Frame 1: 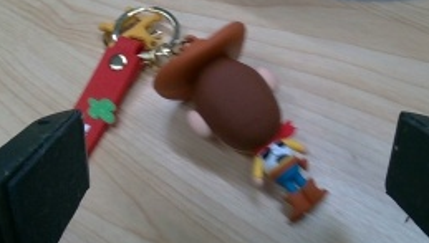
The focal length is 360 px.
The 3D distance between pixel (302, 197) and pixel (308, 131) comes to 30 millimeters.
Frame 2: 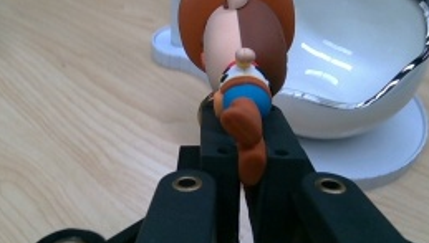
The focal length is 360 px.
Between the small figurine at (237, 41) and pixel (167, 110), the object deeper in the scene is pixel (167, 110).
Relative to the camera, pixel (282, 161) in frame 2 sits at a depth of 77 millimeters.
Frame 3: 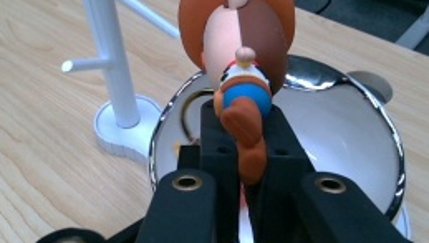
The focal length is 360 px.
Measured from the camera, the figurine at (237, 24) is 106 millimeters away.
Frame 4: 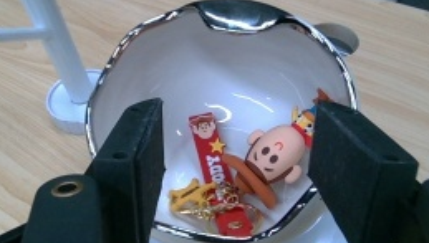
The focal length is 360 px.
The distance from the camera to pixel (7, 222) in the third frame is 260 millimeters.
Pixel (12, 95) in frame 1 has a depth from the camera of 158 millimeters.
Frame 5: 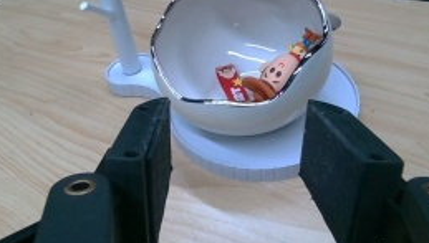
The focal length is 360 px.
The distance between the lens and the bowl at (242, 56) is 325 millimeters.
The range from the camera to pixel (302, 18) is 283 millimeters.
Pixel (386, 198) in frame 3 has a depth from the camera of 174 millimeters.
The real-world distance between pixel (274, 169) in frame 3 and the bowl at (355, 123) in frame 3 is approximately 145 millimeters.
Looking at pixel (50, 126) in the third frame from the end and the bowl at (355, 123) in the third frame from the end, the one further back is pixel (50, 126) in the third frame from the end.
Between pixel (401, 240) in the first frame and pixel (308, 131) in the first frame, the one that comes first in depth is pixel (401, 240) in the first frame.
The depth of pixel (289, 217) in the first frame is 121 millimeters.
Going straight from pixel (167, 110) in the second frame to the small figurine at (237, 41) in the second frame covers 207 millimeters.
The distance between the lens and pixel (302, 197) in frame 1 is 119 millimeters.
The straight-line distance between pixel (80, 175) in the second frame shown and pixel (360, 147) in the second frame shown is 202 millimeters.
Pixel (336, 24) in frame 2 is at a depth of 289 millimeters.
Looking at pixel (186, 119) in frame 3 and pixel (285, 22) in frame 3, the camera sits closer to pixel (285, 22) in frame 3.
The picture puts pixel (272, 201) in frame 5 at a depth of 262 millimeters.
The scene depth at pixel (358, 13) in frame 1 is 167 millimeters.
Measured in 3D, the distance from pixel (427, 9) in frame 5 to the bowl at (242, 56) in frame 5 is 252 millimeters.
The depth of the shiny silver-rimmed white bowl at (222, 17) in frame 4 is 171 millimeters.
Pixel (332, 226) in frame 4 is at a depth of 212 millimeters.
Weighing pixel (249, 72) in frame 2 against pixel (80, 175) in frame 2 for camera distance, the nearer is pixel (249, 72) in frame 2.
